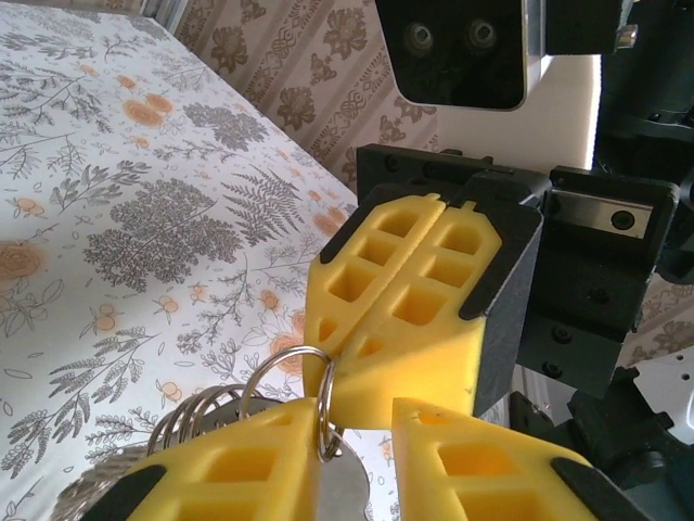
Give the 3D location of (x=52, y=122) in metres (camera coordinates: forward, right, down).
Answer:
(0.362, -0.258, -0.120)

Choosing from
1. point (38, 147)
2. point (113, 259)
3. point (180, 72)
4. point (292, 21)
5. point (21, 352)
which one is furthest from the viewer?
point (292, 21)

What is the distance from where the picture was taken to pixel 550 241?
135 mm

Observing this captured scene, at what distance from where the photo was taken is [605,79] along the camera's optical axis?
16.1 cm

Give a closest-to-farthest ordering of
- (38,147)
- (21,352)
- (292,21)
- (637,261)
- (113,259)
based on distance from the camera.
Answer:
(637,261)
(21,352)
(113,259)
(38,147)
(292,21)

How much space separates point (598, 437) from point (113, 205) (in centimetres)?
47.2

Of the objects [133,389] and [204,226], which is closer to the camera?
[133,389]

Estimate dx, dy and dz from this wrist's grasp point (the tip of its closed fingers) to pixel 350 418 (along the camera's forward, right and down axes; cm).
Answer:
(0.1, -0.2, 0.1)

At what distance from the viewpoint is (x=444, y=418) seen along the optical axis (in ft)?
0.256

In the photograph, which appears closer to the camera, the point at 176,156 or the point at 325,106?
the point at 176,156

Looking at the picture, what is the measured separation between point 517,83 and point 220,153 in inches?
17.25

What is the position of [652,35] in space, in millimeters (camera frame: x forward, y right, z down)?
(149, 107, -80)

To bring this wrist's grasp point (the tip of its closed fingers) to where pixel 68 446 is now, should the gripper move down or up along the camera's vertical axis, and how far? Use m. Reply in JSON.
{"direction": "down", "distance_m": 0.062}

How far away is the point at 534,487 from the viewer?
0.058 metres

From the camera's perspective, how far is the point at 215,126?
0.526 metres

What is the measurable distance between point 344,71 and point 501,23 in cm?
58.8

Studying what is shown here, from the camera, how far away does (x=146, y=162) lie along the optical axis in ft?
1.321

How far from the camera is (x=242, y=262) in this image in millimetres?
395

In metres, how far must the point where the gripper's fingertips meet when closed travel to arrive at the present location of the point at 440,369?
0.021

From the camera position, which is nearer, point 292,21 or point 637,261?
point 637,261

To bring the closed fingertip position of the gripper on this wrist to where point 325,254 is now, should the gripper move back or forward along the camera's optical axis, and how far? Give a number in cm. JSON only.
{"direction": "forward", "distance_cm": 2.5}

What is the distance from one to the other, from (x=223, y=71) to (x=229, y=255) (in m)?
0.445

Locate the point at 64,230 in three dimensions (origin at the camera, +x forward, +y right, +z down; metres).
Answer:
(0.300, -0.205, -0.022)

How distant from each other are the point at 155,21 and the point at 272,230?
0.461m

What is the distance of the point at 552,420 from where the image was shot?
0.563 metres

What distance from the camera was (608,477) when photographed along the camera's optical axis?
382 mm
